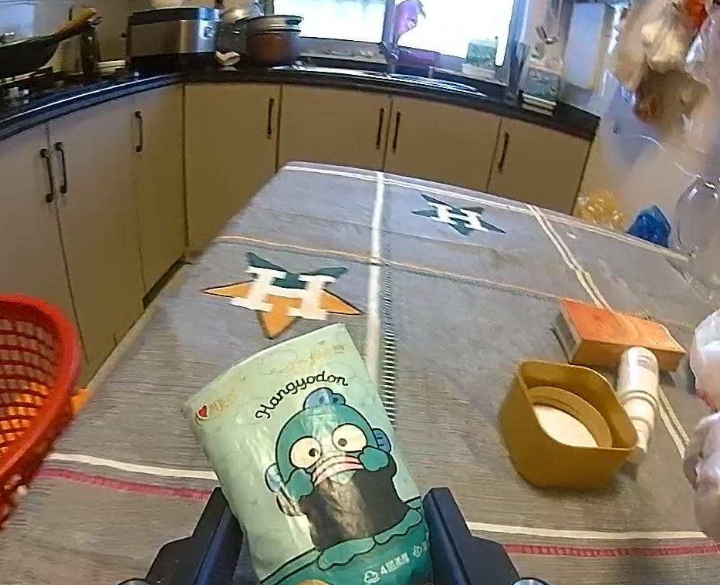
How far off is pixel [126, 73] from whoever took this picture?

132.3 centimetres

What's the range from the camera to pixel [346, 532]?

9.0 centimetres

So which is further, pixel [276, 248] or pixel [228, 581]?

pixel [276, 248]

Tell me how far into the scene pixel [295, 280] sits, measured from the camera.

34.0 centimetres

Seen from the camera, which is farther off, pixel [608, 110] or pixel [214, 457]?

pixel [608, 110]

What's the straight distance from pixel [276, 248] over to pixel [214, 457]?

28.6 centimetres

